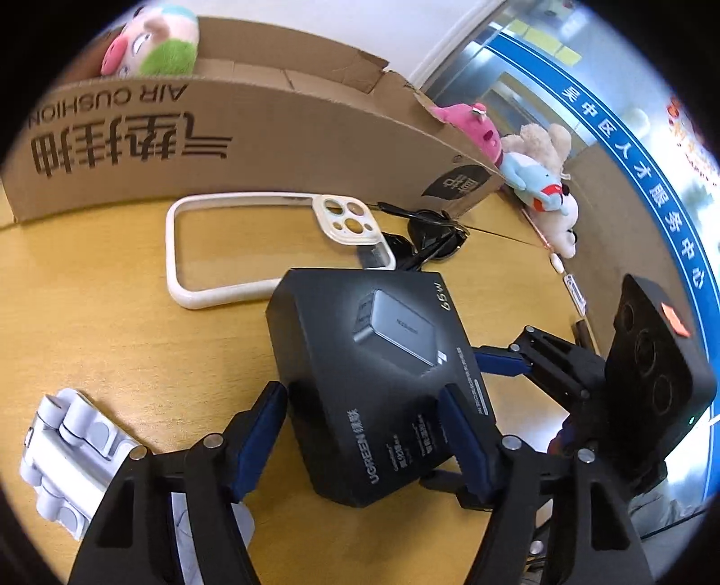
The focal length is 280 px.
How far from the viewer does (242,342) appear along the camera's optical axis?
5.10 inches

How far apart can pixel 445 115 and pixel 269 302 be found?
56.0 cm

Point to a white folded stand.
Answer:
(76,455)

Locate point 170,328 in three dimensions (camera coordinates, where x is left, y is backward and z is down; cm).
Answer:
(9.3, -11.2, 0.9)

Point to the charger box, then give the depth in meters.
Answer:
(383,383), 0.114 meters

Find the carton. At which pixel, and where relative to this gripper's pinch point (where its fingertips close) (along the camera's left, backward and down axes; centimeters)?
[252, 134], offset (5.9, 1.1, -13.1)

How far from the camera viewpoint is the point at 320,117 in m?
0.12

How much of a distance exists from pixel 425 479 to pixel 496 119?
1.01 meters

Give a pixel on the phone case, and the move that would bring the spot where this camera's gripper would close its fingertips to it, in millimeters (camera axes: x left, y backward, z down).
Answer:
[269,243], offset (57, -32, -77)

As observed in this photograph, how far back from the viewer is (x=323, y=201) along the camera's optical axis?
0.18 m

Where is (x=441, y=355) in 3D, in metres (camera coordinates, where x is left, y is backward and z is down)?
(-0.041, -0.138, 0.023)

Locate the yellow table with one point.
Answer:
[90,315]

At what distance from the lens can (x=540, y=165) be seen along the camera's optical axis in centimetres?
45.3

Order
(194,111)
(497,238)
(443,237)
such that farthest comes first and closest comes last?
(497,238) → (443,237) → (194,111)

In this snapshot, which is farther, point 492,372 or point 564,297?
point 564,297

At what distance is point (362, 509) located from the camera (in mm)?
120

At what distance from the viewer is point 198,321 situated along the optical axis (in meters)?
0.12

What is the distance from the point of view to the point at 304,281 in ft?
0.38

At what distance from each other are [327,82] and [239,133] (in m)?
0.37

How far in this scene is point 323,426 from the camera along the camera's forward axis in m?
0.10

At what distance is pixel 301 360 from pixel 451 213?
25.0cm

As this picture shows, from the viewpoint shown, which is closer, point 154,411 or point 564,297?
point 154,411
